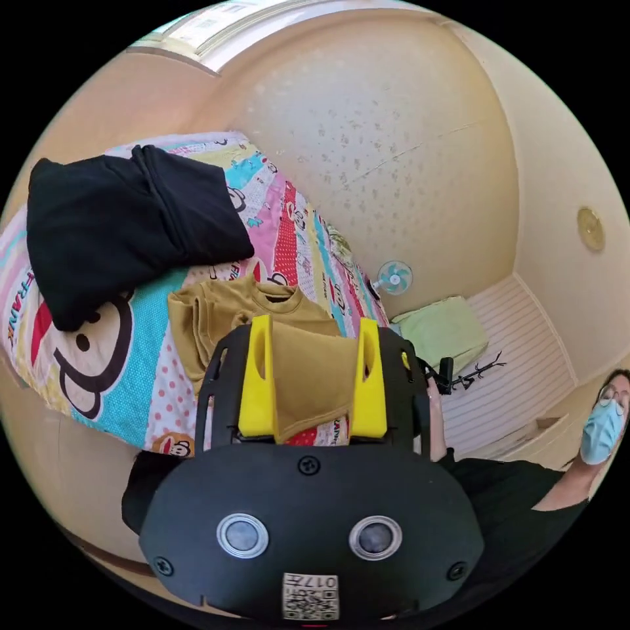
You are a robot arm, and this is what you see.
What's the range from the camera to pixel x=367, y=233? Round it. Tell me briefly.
6 ft from the camera.
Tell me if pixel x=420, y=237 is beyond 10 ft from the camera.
No.
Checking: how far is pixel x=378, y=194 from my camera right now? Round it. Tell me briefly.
Estimated at 5 ft.
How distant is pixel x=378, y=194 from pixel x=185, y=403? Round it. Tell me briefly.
That's roughly 6 ft.
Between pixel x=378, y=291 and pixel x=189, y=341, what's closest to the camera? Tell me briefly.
Pixel x=189, y=341 is closest.
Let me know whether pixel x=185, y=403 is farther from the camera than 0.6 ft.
Yes.
